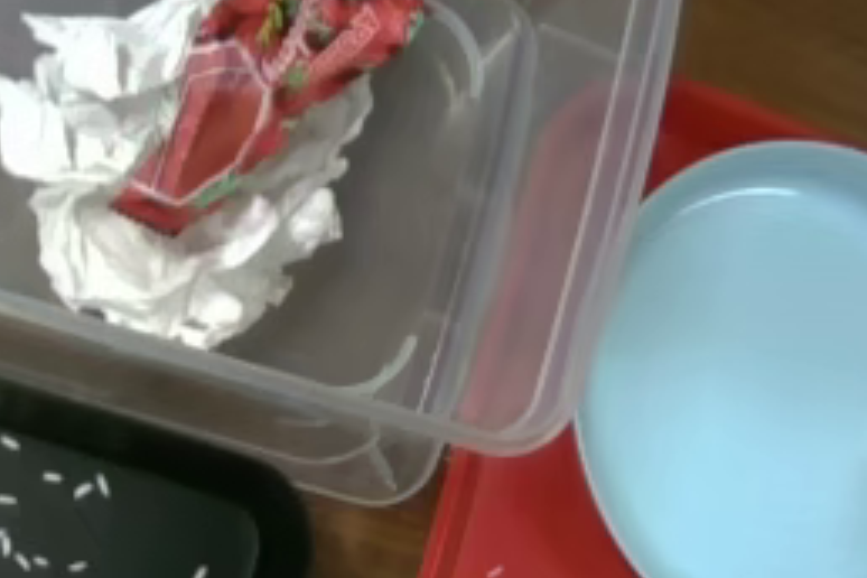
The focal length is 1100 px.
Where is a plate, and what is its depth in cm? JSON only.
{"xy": [811, 418], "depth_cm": 39.4}
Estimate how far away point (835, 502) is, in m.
0.39
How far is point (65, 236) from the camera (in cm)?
31.3
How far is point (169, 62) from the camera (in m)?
0.33
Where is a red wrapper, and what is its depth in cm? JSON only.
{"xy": [310, 18], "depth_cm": 35.3}
